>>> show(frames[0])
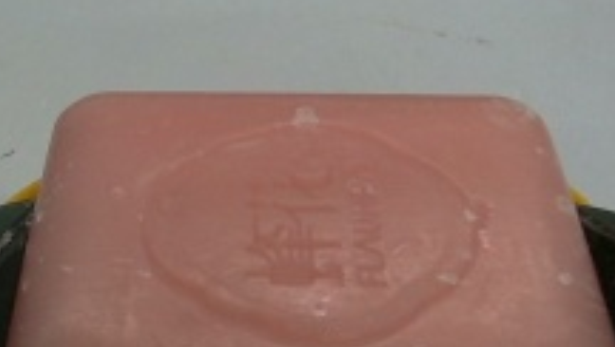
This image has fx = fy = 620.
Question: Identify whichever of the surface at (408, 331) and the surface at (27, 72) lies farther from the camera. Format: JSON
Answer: {"estimate": "surface at (27, 72)"}

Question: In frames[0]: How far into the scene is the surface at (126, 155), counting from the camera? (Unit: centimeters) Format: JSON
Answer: {"estimate_cm": 8.3}

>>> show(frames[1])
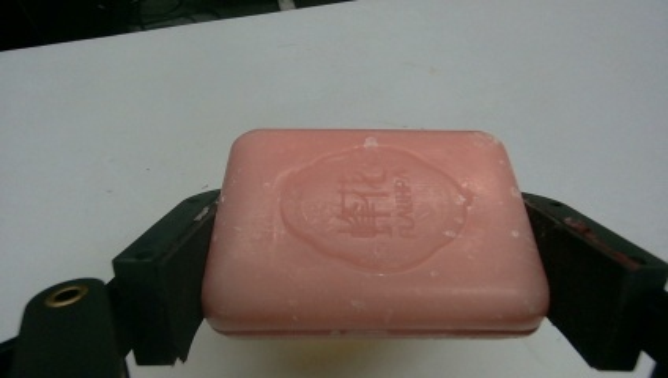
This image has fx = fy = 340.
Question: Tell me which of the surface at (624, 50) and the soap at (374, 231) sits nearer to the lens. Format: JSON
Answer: {"estimate": "soap at (374, 231)"}

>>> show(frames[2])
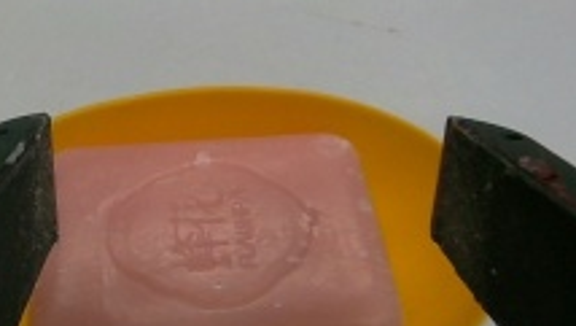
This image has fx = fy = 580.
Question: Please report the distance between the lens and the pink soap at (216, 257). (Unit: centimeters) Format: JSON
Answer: {"estimate_cm": 12.4}

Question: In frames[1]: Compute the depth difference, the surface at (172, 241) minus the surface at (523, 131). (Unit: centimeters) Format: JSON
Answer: {"estimate_cm": -18.6}

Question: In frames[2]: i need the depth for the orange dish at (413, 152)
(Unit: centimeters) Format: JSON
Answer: {"estimate_cm": 15.0}

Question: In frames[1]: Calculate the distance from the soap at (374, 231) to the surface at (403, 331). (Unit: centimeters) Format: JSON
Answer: {"estimate_cm": 2.1}

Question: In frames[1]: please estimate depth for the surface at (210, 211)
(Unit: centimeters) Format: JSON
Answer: {"estimate_cm": 8.2}

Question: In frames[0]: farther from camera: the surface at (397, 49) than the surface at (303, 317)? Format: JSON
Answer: {"estimate": true}

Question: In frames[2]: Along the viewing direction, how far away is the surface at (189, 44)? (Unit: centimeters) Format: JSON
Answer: {"estimate_cm": 21.8}

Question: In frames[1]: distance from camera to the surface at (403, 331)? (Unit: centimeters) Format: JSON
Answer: {"estimate_cm": 7.1}

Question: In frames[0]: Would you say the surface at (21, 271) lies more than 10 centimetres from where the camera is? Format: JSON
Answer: {"estimate": false}

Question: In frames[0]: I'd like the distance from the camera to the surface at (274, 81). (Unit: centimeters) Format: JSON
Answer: {"estimate_cm": 20.2}

